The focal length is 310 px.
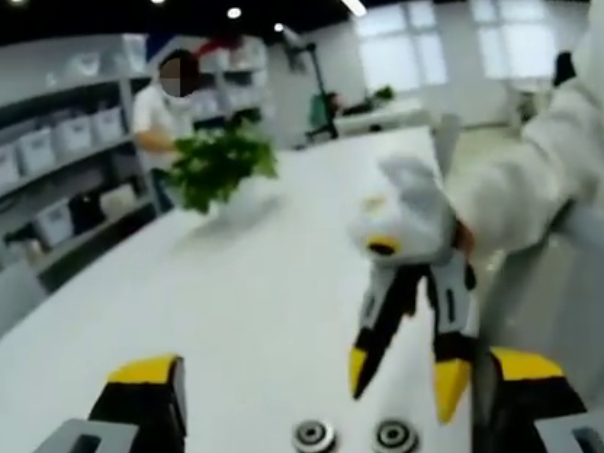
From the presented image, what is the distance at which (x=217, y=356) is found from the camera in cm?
42.0

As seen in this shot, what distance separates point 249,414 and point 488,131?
5.234 m

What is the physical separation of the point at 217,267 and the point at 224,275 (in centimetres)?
5.4

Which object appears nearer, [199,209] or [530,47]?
[199,209]

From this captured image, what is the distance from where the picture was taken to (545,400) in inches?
2.28

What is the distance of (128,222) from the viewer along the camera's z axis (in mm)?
2647

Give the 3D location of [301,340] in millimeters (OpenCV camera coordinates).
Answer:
(-3, 160, 414)

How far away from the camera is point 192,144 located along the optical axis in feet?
2.864

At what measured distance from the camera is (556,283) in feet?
0.687

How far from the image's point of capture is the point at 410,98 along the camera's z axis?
466.9 cm

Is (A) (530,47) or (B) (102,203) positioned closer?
(B) (102,203)

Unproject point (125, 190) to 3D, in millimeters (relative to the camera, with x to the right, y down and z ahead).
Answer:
(-1562, -295, 2389)

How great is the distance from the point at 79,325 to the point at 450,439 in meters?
0.778

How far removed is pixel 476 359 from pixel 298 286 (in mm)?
326

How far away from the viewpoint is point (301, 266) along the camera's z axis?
60.9cm

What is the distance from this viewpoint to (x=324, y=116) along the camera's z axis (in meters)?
2.192

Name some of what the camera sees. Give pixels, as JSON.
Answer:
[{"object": "person", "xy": [173, 99]}]

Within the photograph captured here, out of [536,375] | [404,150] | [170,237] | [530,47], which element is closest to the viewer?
[536,375]
